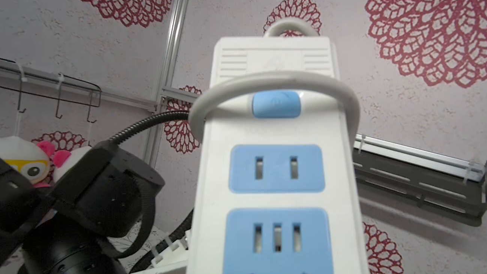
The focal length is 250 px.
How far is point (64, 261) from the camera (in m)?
0.19
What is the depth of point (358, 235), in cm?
9.2
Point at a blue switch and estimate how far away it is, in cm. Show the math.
Pixel: (275, 105)
Edges: (252, 104), (300, 104)
Size in pixels = 300 − 252 = 48 px
Physical size ≈ 2.1 cm
Depth = focal length × physical size / size in pixels = 250 × 2.1 / 48 = 10.9 cm
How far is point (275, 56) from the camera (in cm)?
11.8
